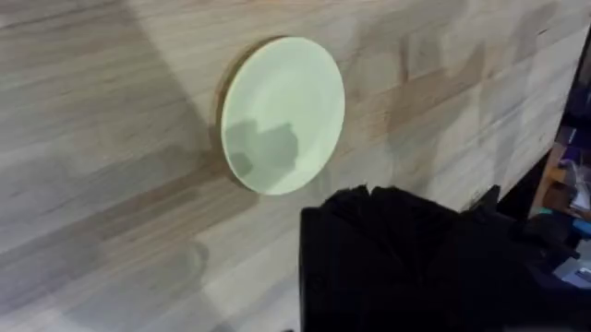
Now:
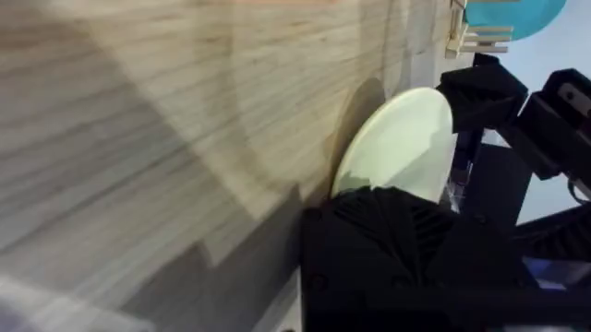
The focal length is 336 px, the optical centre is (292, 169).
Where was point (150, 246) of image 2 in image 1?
[42, 74]
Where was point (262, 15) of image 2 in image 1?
out of view
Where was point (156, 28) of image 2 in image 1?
out of view
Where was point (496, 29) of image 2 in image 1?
out of view
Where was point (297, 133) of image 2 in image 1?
[192, 30]
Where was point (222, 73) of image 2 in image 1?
out of view
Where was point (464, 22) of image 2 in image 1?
out of view
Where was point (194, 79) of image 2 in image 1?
out of view
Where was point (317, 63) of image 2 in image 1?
out of view
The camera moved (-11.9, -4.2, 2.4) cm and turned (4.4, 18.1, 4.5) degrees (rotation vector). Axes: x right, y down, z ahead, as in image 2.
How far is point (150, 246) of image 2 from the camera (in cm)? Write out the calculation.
Match in image 1: (42, 74)
Lens distortion: small
With the camera's turn undone = (42, 74) rotated by (-4.4, -18.1, -4.5) degrees = (-184, 103)
Shift in x = -184 - 150 = -334 px
Pixels from centre = -184 - 292 = -476 px
Depth = (focal length · move right - pixels from centre · move ahead) / shift = (336 · (-11.9) - (-476) · 2.4) / (-334) = (-3998.4 - (-1142.4)) / (-334) = -2856 / (-334) = 8.6 cm
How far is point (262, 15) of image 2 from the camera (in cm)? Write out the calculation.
Match in image 1: out of view, so can't triangulate
Depth ≈ 10.5 cm
